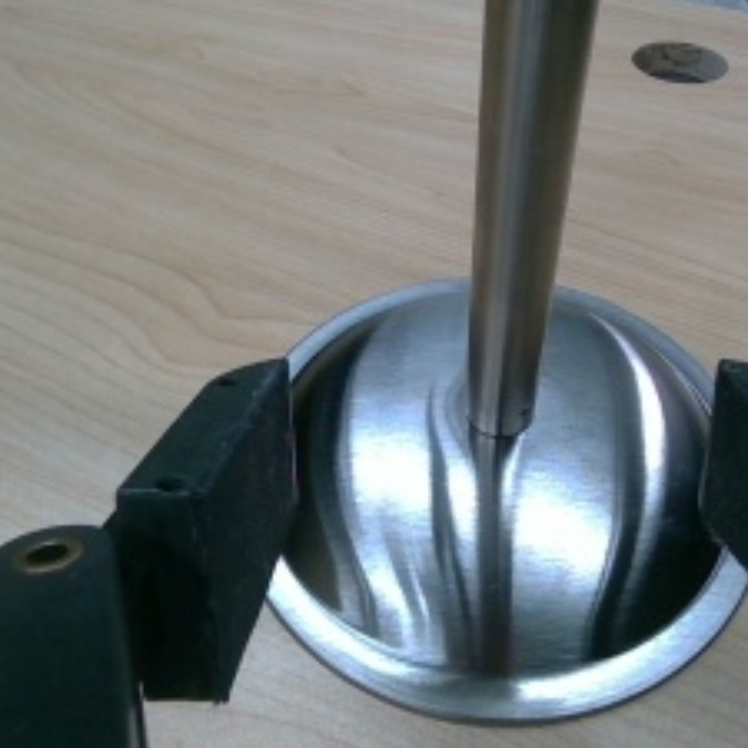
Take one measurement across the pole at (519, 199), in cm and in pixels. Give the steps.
Physical span ≈ 1.7 cm
Edge pixels: (477, 197), (567, 202)
Span in pixels = √((567 - 477)² + (202 - 197)²) = 90 px
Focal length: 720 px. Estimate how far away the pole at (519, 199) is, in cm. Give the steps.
Distance = focal length × physical span / span in pixels = 720 × 1.7 / 90 = 13.6 cm
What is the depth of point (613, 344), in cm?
22.6
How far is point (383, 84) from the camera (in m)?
0.361
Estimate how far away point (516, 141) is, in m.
0.128
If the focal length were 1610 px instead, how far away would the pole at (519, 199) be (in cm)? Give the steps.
Distance = focal length × physical span / span in pixels = 1610 × 1.7 / 90 = 30.4 cm
